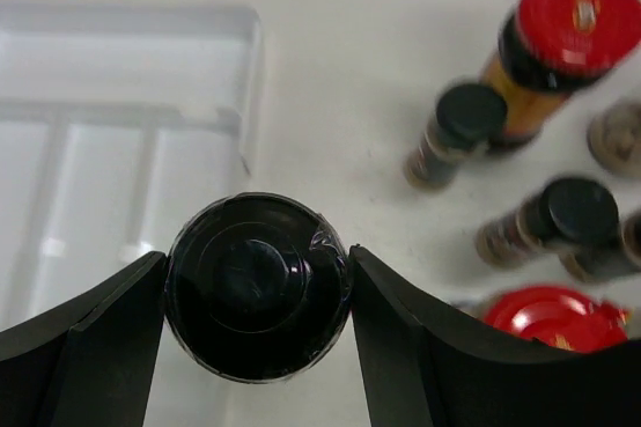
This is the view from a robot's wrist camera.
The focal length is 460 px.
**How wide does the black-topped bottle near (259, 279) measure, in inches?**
2.1

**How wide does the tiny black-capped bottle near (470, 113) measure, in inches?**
1.3

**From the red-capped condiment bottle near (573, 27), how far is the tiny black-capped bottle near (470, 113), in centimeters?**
6.7

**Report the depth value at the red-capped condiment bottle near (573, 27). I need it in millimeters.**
241

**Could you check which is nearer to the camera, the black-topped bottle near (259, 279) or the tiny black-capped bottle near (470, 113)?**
black-topped bottle

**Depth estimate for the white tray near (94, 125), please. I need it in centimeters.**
39.3

